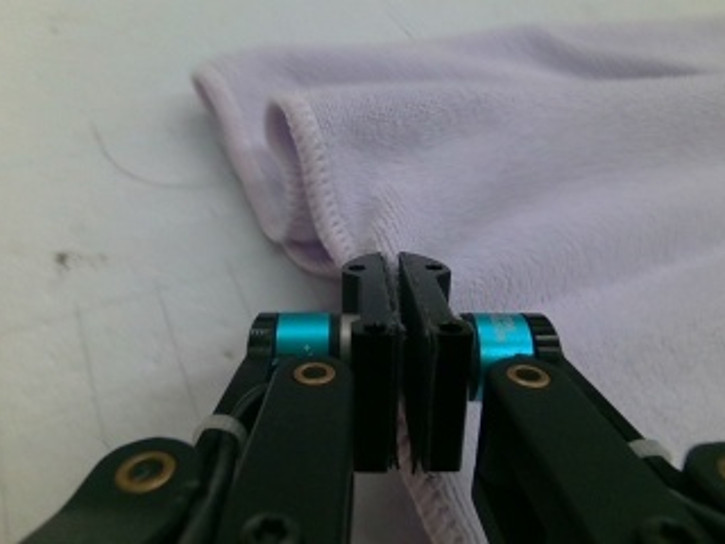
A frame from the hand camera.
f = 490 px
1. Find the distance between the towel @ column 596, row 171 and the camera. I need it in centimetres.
18.0 centimetres
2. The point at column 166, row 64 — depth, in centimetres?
18.3 centimetres
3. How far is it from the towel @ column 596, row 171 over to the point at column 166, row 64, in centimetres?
16.4 centimetres
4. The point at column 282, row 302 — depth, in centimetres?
12.3 centimetres
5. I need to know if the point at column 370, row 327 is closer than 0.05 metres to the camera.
no
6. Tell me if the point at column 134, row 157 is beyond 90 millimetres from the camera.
yes
